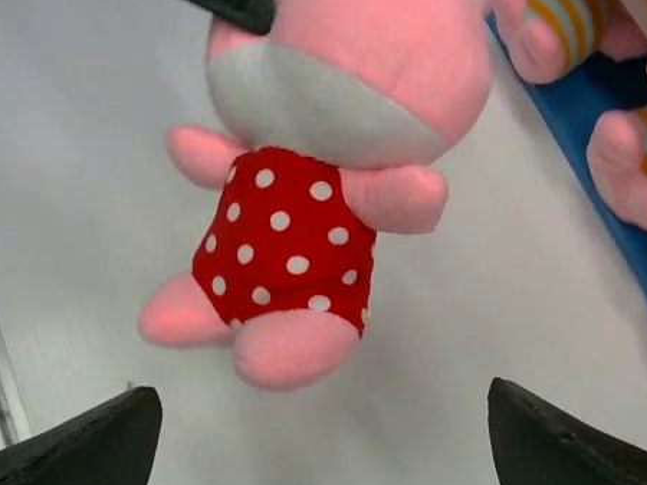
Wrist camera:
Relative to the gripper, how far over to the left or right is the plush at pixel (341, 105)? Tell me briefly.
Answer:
For the plush at pixel (341, 105): 0.2 in to the right.
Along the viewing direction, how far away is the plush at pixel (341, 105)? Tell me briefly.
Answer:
Looks like 8.4 in.
